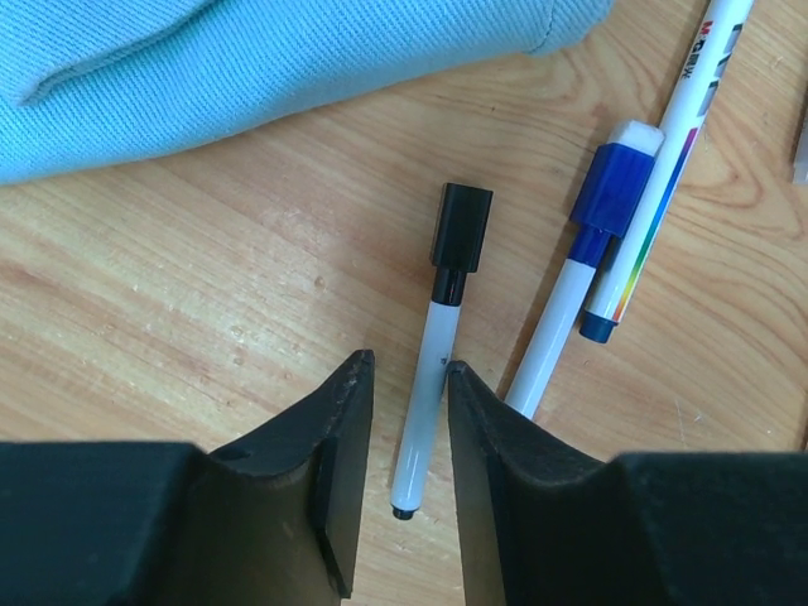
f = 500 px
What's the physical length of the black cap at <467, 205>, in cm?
Around 2 centimeters.
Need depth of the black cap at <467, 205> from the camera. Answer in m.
Around 0.13 meters.
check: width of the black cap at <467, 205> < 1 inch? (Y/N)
Y.
